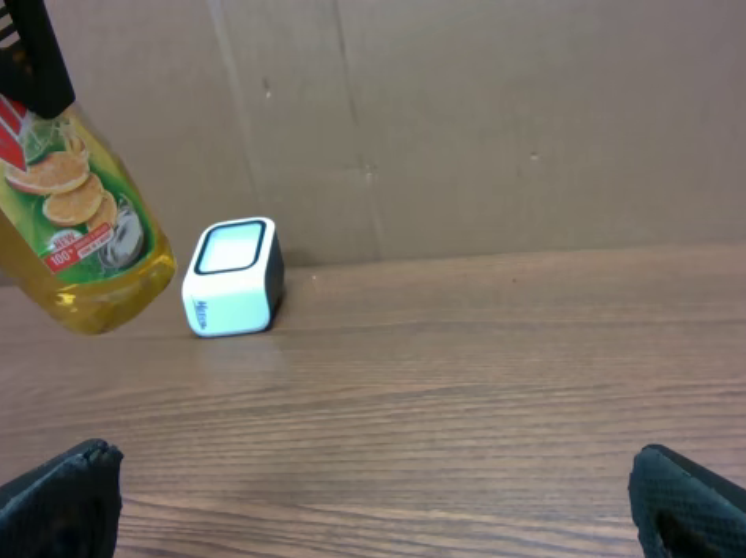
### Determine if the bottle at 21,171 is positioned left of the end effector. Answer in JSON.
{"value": true}

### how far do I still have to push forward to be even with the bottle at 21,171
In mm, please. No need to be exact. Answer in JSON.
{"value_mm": 111}

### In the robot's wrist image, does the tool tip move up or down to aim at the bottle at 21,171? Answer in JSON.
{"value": "up"}

